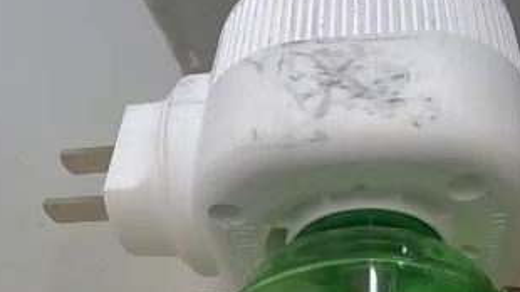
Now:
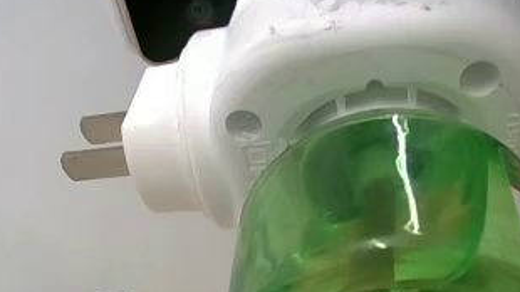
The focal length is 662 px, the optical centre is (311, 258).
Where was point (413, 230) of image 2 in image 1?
moved
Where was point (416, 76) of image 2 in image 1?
moved
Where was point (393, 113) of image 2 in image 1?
moved
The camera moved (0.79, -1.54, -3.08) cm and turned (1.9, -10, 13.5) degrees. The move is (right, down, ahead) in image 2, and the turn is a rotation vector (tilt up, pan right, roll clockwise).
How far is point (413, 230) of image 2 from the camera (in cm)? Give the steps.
In image 1: it moved, so can't triangulate
Estimated depth ≈ 8.2 cm
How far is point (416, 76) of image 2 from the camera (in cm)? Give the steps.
In image 1: it moved, so can't triangulate
Estimated depth ≈ 9.9 cm
